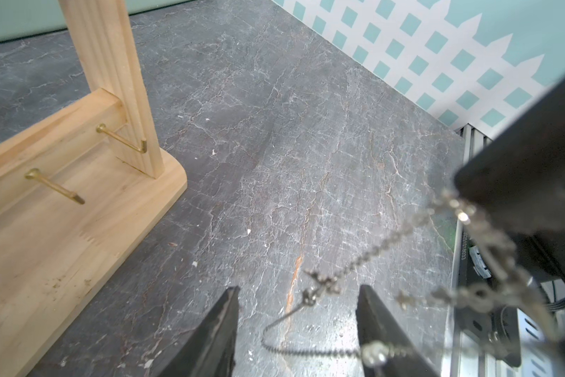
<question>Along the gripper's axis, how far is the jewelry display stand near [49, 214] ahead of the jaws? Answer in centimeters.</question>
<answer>8.1 cm</answer>
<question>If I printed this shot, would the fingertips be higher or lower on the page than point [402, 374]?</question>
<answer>higher</answer>
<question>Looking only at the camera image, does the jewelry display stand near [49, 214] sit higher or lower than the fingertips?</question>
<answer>higher</answer>
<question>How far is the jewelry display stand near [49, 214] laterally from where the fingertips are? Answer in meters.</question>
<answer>left: 0.185 m</answer>
